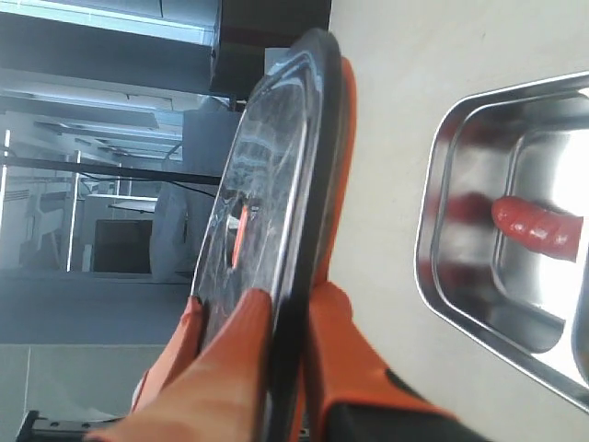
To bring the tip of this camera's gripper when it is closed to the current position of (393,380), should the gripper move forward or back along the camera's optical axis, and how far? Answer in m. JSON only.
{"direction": "back", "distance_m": 0.044}

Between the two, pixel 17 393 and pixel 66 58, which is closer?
pixel 17 393

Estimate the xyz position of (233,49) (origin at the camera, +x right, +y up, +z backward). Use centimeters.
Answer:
(-22.1, 56.4, -168.6)

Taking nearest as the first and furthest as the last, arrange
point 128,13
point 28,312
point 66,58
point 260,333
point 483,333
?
point 260,333, point 483,333, point 28,312, point 128,13, point 66,58

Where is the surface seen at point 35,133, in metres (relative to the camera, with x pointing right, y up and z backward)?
(-2.468, 0.649, -4.389)

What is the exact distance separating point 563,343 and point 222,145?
1795 millimetres

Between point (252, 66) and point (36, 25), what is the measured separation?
1227mm

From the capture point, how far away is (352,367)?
0.262 feet

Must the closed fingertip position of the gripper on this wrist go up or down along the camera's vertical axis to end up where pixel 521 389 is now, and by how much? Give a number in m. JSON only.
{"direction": "down", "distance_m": 0.096}

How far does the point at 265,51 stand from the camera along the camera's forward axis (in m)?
1.540

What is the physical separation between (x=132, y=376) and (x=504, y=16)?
141.8 cm

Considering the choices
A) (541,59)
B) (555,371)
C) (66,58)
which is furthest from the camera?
(66,58)

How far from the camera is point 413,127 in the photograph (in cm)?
50.5

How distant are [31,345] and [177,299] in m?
0.692

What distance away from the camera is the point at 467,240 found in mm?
349

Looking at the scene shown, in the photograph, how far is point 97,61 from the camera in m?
2.648

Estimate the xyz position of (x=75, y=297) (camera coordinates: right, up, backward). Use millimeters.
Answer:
(-882, -391, -1860)

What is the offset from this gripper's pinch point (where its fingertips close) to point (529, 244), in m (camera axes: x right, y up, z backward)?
(0.151, 0.005, -0.171)

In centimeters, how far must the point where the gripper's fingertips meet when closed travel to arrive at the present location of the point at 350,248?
53.6

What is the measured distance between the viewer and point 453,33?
1.485 feet

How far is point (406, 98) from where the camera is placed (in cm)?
53.3

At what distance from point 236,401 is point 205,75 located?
9.200ft

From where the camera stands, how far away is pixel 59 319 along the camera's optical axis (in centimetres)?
157.8

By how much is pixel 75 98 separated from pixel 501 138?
4.284 metres

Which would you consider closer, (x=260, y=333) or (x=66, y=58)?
(x=260, y=333)

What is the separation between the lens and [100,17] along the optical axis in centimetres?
212.6
